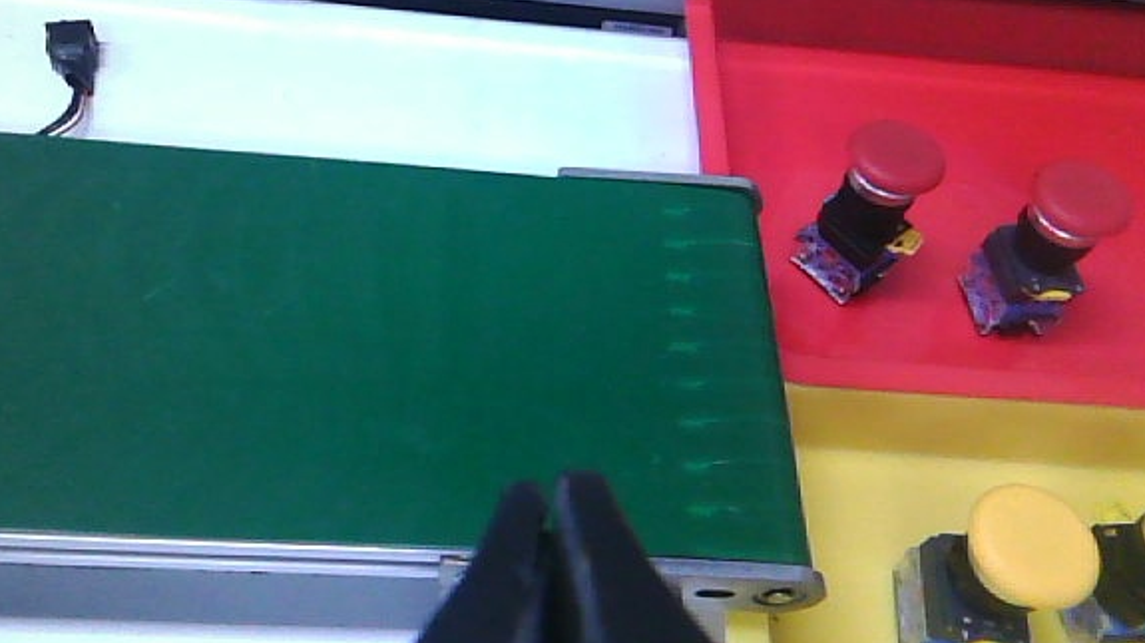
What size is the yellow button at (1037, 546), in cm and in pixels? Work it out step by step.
Physical span ≈ 3.7 cm
Opposite edges: (968, 546), (1096, 546)
Span in the image = 1096 − 968 = 128 px
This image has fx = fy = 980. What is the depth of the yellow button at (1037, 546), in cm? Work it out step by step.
Distance from the camera = focal length × physical span ÷ span in the image = 980 × 3.7 ÷ 128 = 28.3 cm
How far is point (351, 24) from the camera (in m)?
0.515
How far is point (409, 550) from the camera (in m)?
0.280
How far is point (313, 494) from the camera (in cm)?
28.7
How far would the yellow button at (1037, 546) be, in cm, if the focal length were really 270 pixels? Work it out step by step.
Distance from the camera = focal length × physical span ÷ span in the image = 270 × 3.7 ÷ 128 = 7.8 cm
